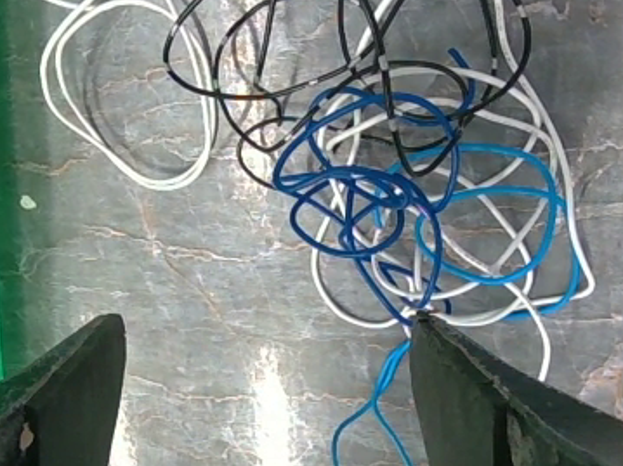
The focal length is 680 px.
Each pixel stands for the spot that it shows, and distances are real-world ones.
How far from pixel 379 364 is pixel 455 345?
135 millimetres

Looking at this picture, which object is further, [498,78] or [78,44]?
[78,44]

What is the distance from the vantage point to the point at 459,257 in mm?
225

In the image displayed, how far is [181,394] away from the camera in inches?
11.42

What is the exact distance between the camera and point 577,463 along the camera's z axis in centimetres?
7.2

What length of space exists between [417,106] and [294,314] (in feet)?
0.30

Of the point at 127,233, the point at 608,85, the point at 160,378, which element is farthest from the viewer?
the point at 160,378

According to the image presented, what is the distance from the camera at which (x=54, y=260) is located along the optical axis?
275 mm

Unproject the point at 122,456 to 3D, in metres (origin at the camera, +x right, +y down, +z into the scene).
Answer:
(-0.092, 0.108, 0.321)

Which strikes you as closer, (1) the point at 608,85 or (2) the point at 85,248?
(1) the point at 608,85

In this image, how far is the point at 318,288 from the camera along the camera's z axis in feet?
0.80

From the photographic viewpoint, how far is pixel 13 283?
0.29m

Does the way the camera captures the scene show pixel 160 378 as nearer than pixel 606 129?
No

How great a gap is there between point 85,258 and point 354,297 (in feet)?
0.36

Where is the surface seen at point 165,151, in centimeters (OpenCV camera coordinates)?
(-5.1, -2.9, 23.7)

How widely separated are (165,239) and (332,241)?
0.07m

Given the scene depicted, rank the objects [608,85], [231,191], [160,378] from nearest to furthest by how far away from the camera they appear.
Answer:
[608,85] < [231,191] < [160,378]

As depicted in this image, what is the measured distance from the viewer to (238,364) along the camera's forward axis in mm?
273

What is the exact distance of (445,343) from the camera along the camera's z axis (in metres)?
0.12

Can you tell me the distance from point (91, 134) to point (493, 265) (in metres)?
0.15

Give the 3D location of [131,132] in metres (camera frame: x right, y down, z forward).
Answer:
(-0.064, -0.035, 0.237)

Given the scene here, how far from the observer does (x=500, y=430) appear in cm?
9.3

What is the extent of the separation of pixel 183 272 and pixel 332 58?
10.3 centimetres
